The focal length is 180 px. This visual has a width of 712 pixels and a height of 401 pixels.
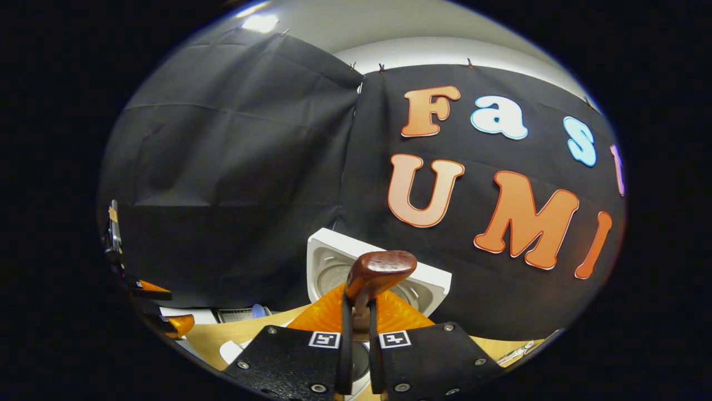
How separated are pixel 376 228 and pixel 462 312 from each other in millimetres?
586

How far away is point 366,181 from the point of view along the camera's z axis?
2.828ft

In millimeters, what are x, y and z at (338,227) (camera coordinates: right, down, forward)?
(-111, 144, 990)

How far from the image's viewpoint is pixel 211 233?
55.3cm

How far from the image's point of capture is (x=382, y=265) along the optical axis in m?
0.08

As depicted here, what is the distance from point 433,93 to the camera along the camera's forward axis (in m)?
0.61

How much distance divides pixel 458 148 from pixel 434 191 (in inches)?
8.38

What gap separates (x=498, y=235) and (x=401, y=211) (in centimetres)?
40.4

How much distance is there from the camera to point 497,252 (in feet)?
1.48

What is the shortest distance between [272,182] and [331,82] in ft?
2.46

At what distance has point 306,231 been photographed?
3.416ft

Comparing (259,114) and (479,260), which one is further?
(259,114)

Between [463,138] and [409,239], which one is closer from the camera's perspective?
[463,138]

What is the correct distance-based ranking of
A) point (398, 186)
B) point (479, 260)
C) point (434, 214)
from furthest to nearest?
point (398, 186)
point (434, 214)
point (479, 260)

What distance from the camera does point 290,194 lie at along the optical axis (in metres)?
0.90

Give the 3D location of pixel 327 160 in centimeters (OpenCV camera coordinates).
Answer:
(-16.9, -27.8, 95.5)

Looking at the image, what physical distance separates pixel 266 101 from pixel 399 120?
64.6cm

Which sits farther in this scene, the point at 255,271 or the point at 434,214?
the point at 255,271

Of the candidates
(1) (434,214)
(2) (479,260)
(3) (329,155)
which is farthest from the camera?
(3) (329,155)

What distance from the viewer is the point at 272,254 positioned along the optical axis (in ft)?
2.80

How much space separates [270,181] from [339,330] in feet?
2.76

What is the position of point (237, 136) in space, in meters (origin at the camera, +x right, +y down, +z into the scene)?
(-0.515, -0.331, 0.578)

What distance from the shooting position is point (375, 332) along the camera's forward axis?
0.236 feet
